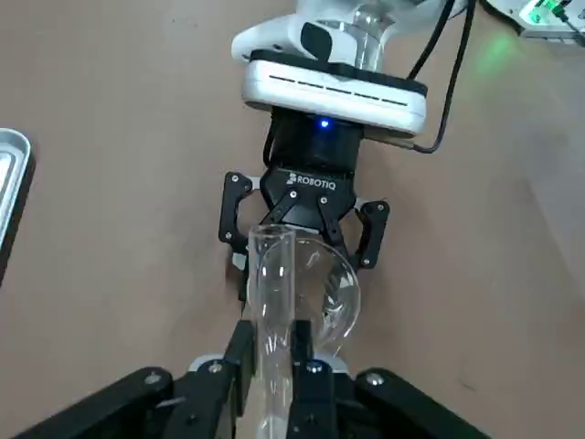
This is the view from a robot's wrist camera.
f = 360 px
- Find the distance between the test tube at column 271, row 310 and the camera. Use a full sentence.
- The depth of the test tube at column 271, row 310 is 145 millimetres.
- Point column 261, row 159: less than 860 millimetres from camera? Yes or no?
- yes
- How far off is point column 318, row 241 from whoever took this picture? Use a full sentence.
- Point column 318, row 241 has a depth from the camera of 270 millimetres.
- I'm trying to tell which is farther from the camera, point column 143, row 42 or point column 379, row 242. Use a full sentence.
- Depth comparison of point column 143, row 42 and point column 379, row 242: the farther is point column 143, row 42.
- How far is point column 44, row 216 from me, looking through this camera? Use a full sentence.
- The range from the camera to point column 44, row 216 is 315 millimetres.
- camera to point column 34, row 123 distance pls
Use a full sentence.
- From the lens, point column 34, row 123 is about 354 millimetres away.
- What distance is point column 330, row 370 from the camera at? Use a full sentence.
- The distance from the camera to point column 330, row 370 is 107 millimetres.
